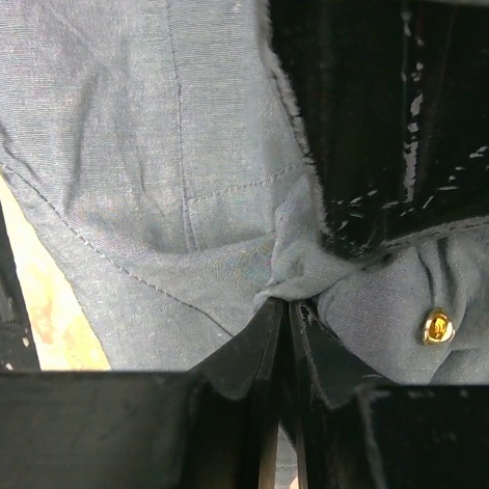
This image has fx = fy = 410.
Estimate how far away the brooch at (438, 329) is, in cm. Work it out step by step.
Physical size ≈ 1.1 cm
Endpoints: (438, 308), (438, 344)
Size in pixels = 344 − 308 = 36 px
Distance = focal length × physical size ÷ size in pixels = 410 × 1.1 ÷ 36 = 12.5 cm
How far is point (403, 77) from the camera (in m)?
0.073
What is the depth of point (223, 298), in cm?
14.2
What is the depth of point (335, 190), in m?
0.096
